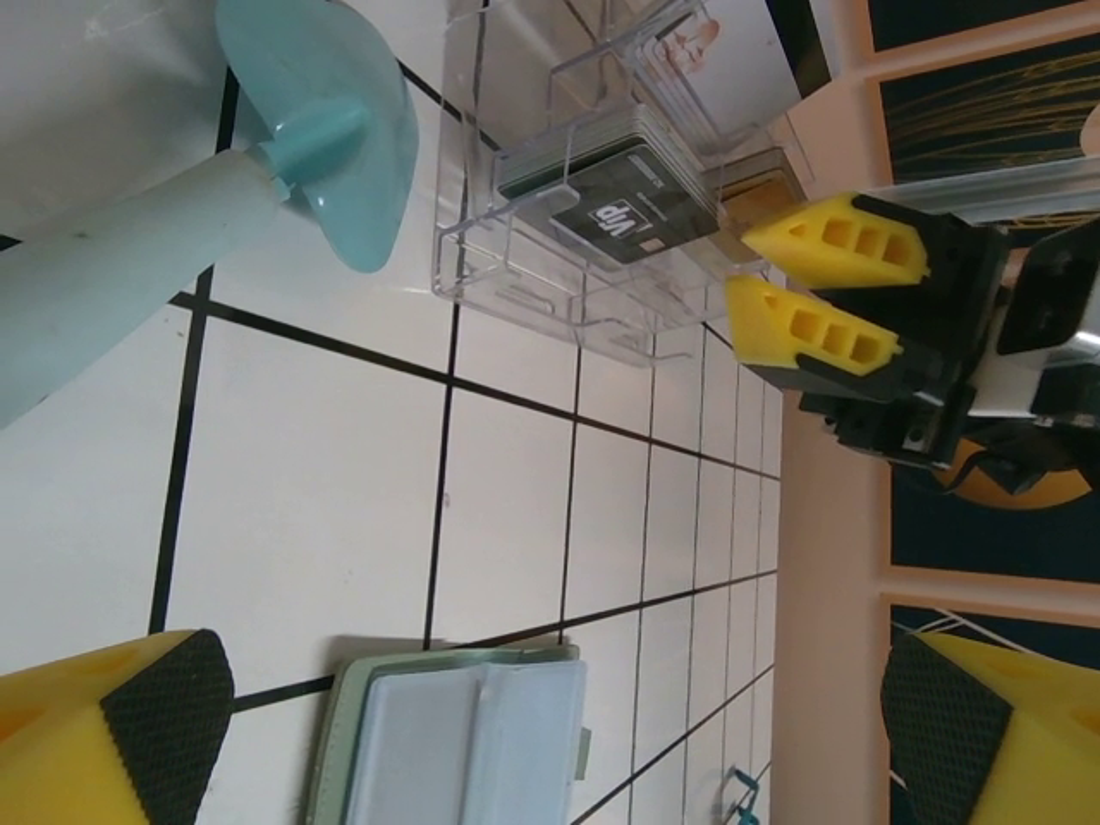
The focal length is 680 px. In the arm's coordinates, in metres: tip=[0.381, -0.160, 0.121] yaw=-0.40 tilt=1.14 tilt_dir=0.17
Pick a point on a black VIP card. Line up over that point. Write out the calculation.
Black VIP card: at (636, 213)
Where the gripper would land: (107, 586)
Error right in the picture ≈ 0.151 m
Error up in the picture ≈ 0.118 m
Picture right, in the arm's axes = (cos(yaw), sin(yaw)) = (cos(-0.40), sin(-0.40)) = (0.921, -0.389)
Picture up, in the arm's axes = (-sin(yaw), cos(yaw)) = (0.389, 0.921)
Move = error right · picture right + error up · picture up = 0.151 · (0.921, -0.389) + 0.118 · (0.389, 0.921) = (0.185, 0.050) m
New position = tip + move = (0.381, -0.160) + (0.185, 0.050) = (0.566, -0.110) m
Distance to move = √(0.185² + 0.050²) = 0.192 m
Already lined up (within 0.02 m)? 0.192 ≥ 0.02, so no
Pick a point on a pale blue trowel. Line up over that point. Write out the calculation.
Pale blue trowel: at (318, 73)
Where the gripper would land: (107, 586)
Error right in the picture ≈ 0.031 m
Error up in the picture ≈ 0.123 m
Picture right, in the arm's axes = (cos(yaw), sin(yaw)) = (cos(-0.40), sin(-0.40)) = (0.921, -0.389)
Picture up, in the arm's axes = (-sin(yaw), cos(yaw)) = (0.389, 0.921)
Move = error right · picture right + error up · picture up = 0.031 · (0.921, -0.389) + 0.123 · (0.389, 0.921) = (0.076, 0.101) m
New position = tip + move = (0.381, -0.160) + (0.076, 0.101) = (0.457, -0.059) m
Distance to move = √(0.076² + 0.101²) = 0.126 m
Already lined up (within 0.02 m)? 0.126 ≥ 0.02, so no
